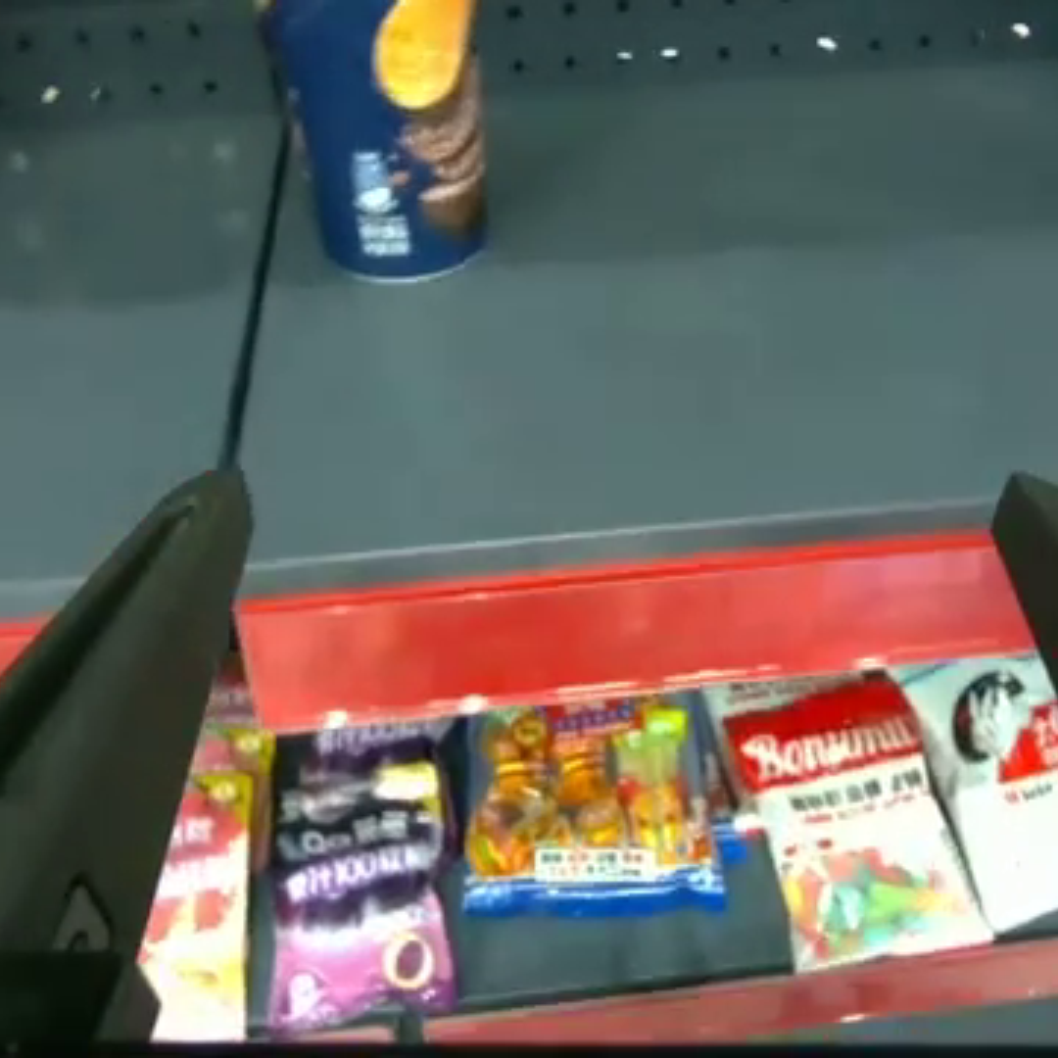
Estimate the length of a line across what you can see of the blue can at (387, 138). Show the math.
Physical size ≈ 6.0 cm
Endpoints: (303, 143), (482, 133)
Apparent size = √((482 - 303)² + (143 - 133)²) = 179 px
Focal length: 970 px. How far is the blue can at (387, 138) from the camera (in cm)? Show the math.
Distance from the camera = focal length × physical size / apparent size = 970 × 6.0 / 179 = 32.5 cm
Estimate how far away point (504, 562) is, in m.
0.26
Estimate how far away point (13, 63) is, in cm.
42.7
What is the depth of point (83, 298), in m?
0.35
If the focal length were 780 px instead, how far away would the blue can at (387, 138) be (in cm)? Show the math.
Distance from the camera = focal length × physical size / apparent size = 780 × 6.0 / 179 = 26.1 cm
